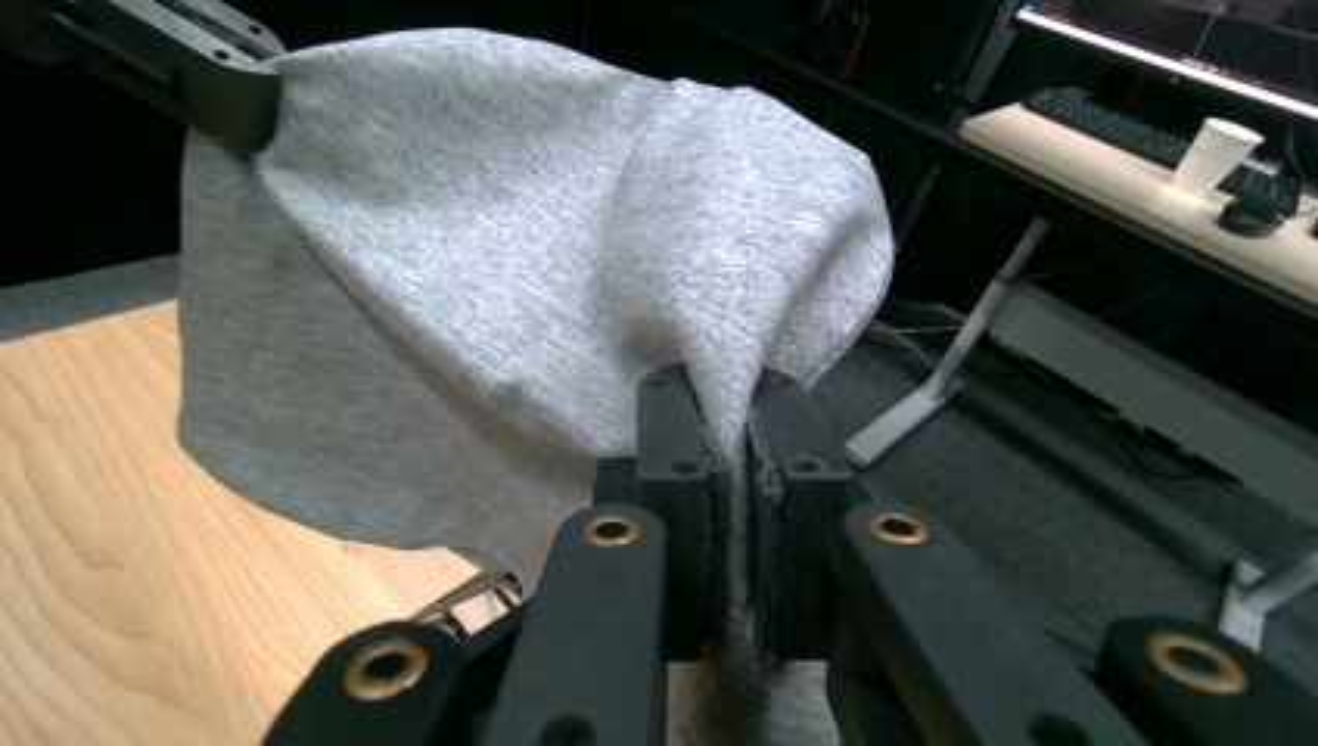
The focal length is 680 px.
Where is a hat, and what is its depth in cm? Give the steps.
Pixel: (514, 262)
Opposite edges: (461, 545), (574, 54)
Size in pixels = sqrt((574 - 461)^2 + (545 - 54)^2) = 504 px
Real size: about 13.5 cm
Depth = focal length * real size / size in pixels = 680 * 13.5 / 504 = 18.2 cm
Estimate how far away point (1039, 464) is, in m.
1.656
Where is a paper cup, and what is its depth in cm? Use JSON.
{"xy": [1220, 153], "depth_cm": 97.4}
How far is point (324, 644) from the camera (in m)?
0.361
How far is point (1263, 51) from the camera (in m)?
1.098
